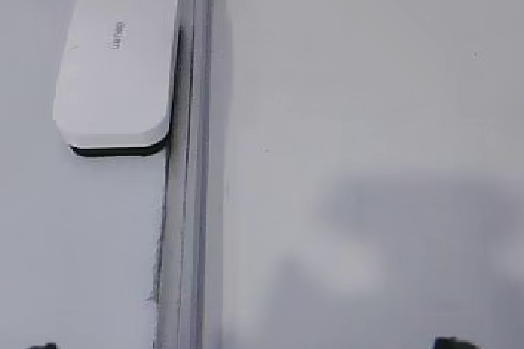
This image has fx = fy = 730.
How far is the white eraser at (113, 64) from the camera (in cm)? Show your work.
True size ≈ 6.2 cm
Edges: (63, 60), (174, 69)
Apparent size = √((174 - 63)² + (69 - 60)²) = 111 px
Distance = focal length × true size / apparent size = 730 × 6.2 / 111 = 40.8 cm
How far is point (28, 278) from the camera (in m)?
0.360
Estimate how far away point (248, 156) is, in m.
0.405
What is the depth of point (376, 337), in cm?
33.9
